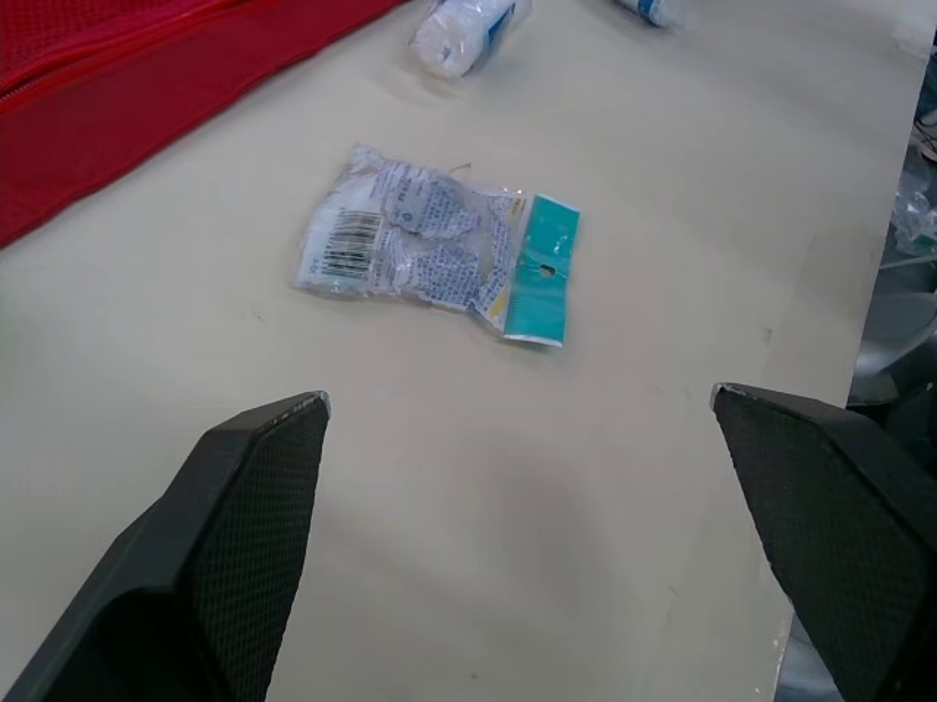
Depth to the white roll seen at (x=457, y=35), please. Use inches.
9.4 in.
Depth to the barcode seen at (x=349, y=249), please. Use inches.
7.1 in.
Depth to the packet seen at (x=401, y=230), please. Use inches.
7.5 in.
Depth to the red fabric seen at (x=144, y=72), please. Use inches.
7.9 in.
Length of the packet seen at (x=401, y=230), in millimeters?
86 mm.
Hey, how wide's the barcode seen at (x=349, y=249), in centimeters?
1.4 cm.
